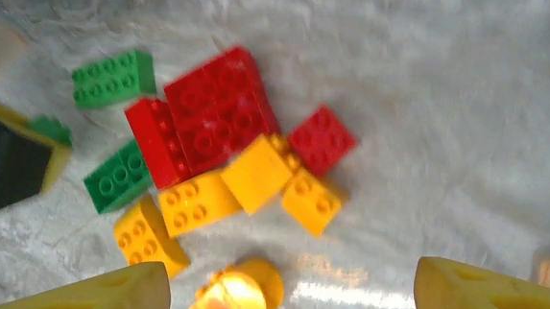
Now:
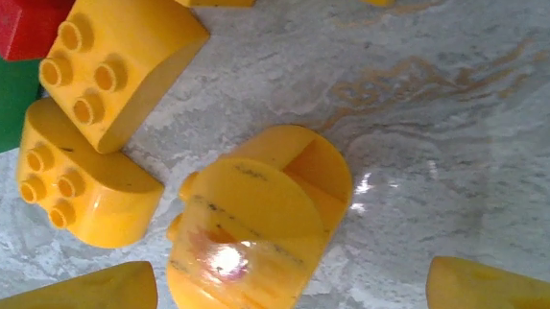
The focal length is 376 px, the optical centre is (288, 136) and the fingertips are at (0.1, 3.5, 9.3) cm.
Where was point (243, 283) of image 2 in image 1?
out of view
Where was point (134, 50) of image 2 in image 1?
[214, 207]
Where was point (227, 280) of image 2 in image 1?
out of view
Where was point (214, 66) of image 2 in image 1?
[242, 222]
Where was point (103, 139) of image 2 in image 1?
[178, 234]
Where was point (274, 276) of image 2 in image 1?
out of view
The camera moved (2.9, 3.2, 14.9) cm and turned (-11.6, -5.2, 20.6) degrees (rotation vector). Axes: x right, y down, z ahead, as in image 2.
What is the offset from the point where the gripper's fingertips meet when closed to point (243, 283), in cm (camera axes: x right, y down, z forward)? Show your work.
Same point in image 1: out of view, so can't triangulate
Depth by eye ≈ 9.7 cm
Right of the camera = (x - centre x) × depth / focal length = (243 - 288) × 9.7 / 376 = -1.2 cm
Down from the camera = (y - centre y) × depth / focal length = (283 - 136) × 9.7 / 376 = 3.8 cm
Offset = (right, down, depth) - fingertips = (-1.2, 3.8, 9.7) - (0.1, 3.5, 9.3) = (-1.3, 0.3, 0.4) cm
Between the fingers? yes
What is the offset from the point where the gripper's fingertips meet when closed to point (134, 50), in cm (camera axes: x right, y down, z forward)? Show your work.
Same point in image 1: (214, 207)
Lens distortion: small
Without the rotation = (214, 207) rotated by (11.6, 5.2, -20.6) degrees = (265, 146)
Disparity in x = 265 - 134 = 131 px
Pixels from centre = 265 - 288 = -23 px
Depth = (focal length × move right - pixels from centre × move ahead) / disparity = (376 × 2.9 - (-23) × 14.9) / 131 = (1090.4 - (-342.7)) / 131 = 1433.1 / 131 = 10.9 cm
Right of the camera = (x - centre x) × depth / focal length = (134 - 288) × 10.9 / 376 = -4.5 cm
Down from the camera = (y - centre y) × depth / focal length = (50 - 136) × 10.9 / 376 = -2.5 cm
Offset = (right, down, depth) - fingertips = (-4.5, -2.5, 10.9) - (0.1, 3.5, 9.3) = (-4.6, -6.0, 1.6) cm
Between the fingers? no
